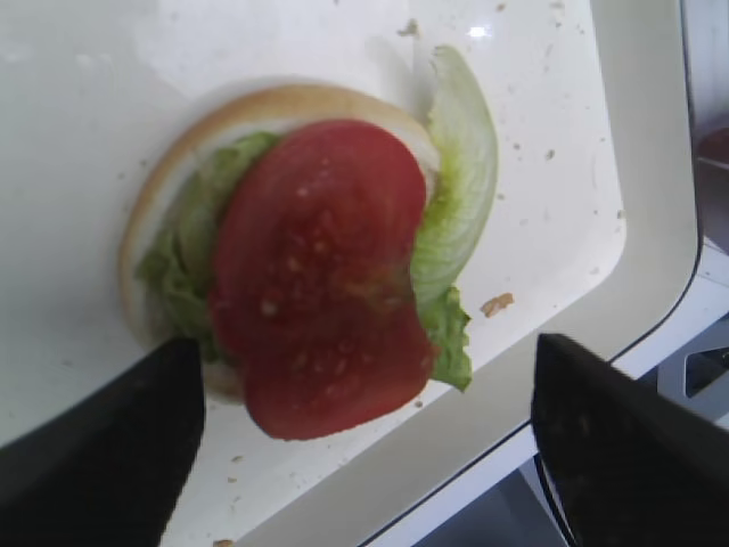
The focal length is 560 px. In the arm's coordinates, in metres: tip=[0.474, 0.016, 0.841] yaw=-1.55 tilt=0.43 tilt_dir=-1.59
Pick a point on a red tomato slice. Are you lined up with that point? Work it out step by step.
Red tomato slice: pixel (312, 291)
Going straight down, the gripper lands at: (331, 328)
Error right in the picture ~ -0.005 m
Error up in the picture ~ 0.012 m
Picture right, in the arm's axes = (cos(yaw), sin(yaw)) = (cos(-1.55), sin(-1.55)) = (0.021, -1.000)
Picture up, in the arm's axes = (-sin(yaw), cos(yaw)) = (1.000, 0.021)
Move = error right * picture right + error up * picture up = -0.005 * (0.021, -1.000) + 0.012 * (1.000, 0.021) = (0.012, 0.005) m
Target = tip + move = (0.474, 0.016) + (0.012, 0.005) = (0.486, 0.021) m
Length of the move = sqrt(0.012**2 + 0.005**2) = 0.013 m
Lined up (within 0.02 m)? 0.013 < 0.02, so yes
